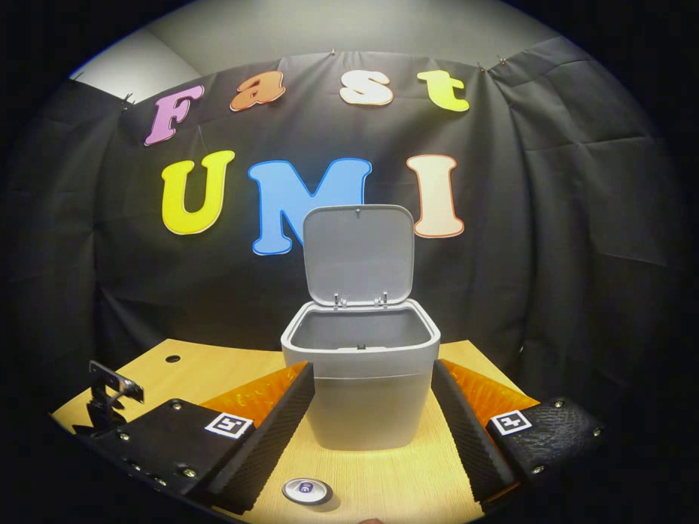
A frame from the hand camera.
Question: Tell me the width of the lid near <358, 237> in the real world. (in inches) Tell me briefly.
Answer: For the lid near <358, 237>, the width is 7.4in.

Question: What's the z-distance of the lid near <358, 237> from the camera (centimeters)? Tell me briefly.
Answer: Measured from the camera, the lid near <358, 237> is 39.7cm away.

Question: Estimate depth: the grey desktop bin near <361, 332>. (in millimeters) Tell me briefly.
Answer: Relative to the camera, the grey desktop bin near <361, 332> sits at a depth of 429mm.

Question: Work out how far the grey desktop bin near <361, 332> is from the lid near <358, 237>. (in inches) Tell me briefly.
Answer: The grey desktop bin near <361, 332> and the lid near <358, 237> are 7.8in apart.

